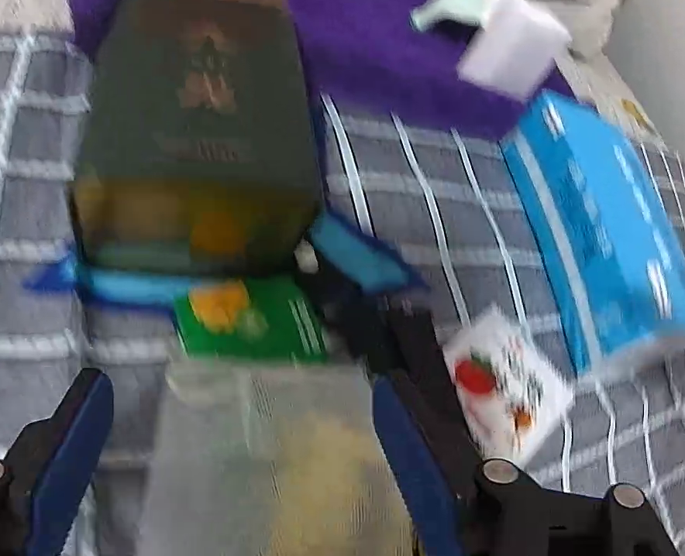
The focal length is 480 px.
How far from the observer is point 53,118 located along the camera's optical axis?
177 millimetres

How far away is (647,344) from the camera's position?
0.195m

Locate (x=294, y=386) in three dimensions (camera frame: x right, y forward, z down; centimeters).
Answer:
(-1.6, 15.8, 3.7)

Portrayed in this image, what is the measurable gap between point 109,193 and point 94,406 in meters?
0.064

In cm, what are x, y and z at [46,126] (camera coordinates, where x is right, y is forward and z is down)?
(-12.9, 17.4, -6.8)

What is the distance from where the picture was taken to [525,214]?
281mm

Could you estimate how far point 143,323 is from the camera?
0.535 ft

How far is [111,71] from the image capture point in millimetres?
135

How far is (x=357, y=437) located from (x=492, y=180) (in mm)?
193

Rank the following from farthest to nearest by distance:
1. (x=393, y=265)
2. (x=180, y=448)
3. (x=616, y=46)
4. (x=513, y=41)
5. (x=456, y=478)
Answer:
(x=616, y=46), (x=513, y=41), (x=393, y=265), (x=180, y=448), (x=456, y=478)

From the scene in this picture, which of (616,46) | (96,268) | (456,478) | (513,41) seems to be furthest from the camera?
(616,46)

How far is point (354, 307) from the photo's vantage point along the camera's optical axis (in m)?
0.199

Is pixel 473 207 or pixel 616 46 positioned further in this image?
pixel 616 46

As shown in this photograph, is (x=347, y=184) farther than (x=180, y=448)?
Yes

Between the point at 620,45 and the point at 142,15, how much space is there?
795 millimetres

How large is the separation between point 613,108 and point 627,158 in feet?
0.848

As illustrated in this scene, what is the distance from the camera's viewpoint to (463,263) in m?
0.238

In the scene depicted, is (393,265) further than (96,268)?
Yes

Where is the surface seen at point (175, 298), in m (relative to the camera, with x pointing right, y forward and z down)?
(-0.061, 0.166, 0.008)

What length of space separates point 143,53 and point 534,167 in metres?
0.228

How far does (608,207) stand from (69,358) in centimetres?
26.0

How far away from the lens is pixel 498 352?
0.215 m

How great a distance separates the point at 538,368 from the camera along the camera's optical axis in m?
0.220
